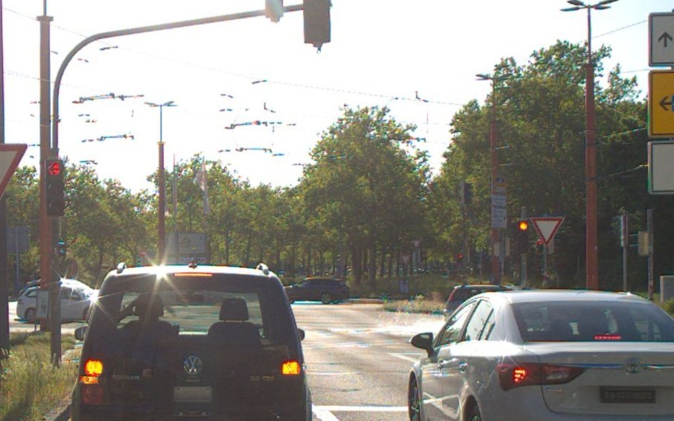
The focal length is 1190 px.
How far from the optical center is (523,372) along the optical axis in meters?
8.33

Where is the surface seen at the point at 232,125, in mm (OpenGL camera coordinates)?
(-2670, 2078, -30514)

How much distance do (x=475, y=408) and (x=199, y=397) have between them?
259 centimetres

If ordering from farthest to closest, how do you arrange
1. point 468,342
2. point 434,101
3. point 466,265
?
point 466,265 → point 434,101 → point 468,342

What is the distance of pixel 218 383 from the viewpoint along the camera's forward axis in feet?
26.1

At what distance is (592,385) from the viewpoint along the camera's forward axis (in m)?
8.38

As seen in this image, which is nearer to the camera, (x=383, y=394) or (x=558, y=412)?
(x=558, y=412)

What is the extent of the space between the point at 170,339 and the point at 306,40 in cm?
827

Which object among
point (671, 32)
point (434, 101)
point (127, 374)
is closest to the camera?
point (127, 374)

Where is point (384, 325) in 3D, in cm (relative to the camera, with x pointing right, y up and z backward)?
(165, -382, -4183)

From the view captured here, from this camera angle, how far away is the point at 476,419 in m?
9.53

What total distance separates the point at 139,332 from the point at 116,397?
5.40 feet

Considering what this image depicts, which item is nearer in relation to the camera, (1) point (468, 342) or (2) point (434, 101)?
(1) point (468, 342)

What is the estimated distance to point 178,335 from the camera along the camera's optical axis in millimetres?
9723

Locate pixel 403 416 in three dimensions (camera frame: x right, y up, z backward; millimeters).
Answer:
(778, -2299, -13975)

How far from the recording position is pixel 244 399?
25.9 ft

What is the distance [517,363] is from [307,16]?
971 cm

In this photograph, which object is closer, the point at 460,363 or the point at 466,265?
the point at 460,363

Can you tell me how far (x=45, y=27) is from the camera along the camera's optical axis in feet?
130

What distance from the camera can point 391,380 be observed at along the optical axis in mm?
19447

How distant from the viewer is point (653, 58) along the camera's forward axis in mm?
23455

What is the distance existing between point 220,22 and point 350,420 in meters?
6.73

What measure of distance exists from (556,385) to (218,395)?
235 cm
